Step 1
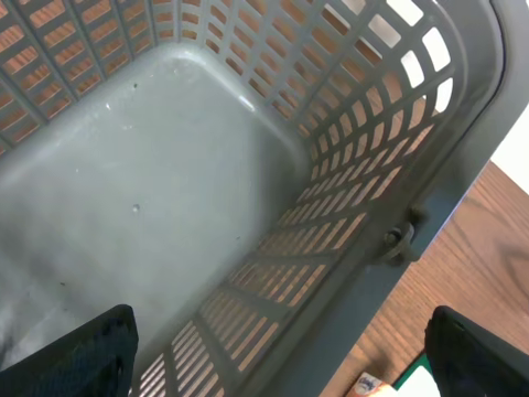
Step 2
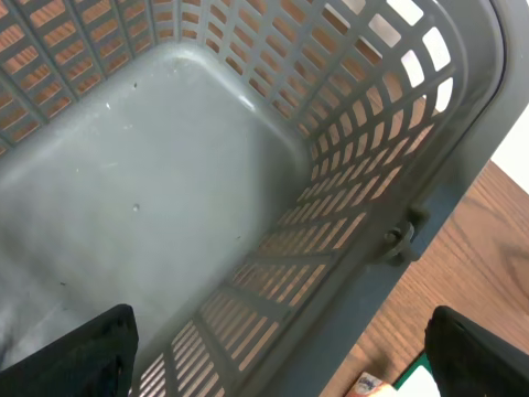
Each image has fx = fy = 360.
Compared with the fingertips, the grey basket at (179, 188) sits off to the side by 10.6 centimeters to the left.
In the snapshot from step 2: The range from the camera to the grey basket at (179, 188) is 37.5 centimeters.
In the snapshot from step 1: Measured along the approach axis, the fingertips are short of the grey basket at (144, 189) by 26.1 centimeters.
